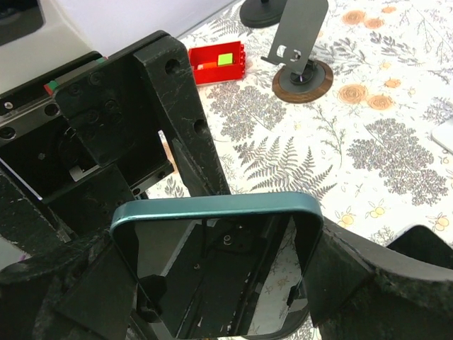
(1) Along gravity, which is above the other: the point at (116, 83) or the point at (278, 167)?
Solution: The point at (116, 83).
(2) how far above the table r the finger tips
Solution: 0.227 m.
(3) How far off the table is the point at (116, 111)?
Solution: 0.269 m.
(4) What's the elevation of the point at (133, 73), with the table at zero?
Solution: 0.279 m.
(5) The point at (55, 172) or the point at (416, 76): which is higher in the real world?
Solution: The point at (55, 172).
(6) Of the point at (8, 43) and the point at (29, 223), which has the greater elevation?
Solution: The point at (8, 43).
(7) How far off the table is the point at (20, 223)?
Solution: 0.272 m.
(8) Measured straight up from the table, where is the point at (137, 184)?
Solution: 0.217 m.
